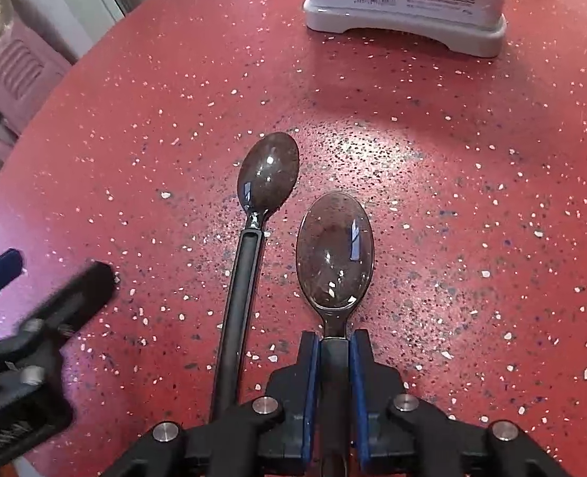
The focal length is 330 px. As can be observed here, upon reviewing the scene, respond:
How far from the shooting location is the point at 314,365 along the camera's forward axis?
0.096 meters

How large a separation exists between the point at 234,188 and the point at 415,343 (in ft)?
0.388

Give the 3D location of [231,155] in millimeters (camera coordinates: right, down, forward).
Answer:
(-36, -48, 182)

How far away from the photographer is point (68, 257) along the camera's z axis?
188mm

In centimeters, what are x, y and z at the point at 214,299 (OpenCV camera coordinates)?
(-3.8, 2.8, 14.8)

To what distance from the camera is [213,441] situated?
67 mm

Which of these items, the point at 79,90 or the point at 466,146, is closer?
the point at 466,146

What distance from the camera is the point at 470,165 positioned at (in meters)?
0.145

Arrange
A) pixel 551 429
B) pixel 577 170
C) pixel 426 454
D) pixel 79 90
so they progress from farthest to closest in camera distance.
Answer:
1. pixel 79 90
2. pixel 577 170
3. pixel 551 429
4. pixel 426 454

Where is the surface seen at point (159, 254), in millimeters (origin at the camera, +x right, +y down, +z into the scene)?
(-73, 8, 167)

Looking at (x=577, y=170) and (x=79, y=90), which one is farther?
(x=79, y=90)

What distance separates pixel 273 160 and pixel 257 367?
0.100 metres

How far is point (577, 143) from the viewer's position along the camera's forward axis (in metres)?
0.135

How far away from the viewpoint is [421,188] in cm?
14.6

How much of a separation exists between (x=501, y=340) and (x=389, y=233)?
0.069 m

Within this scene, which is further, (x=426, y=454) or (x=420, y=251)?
(x=420, y=251)

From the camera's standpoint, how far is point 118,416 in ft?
0.444

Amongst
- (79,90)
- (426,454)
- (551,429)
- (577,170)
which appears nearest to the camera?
(426,454)

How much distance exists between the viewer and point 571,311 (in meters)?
0.104

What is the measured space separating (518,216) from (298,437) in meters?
0.137

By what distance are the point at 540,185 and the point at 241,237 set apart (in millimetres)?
156

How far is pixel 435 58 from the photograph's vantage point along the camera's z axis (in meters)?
0.184

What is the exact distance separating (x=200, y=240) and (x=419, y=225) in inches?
4.23
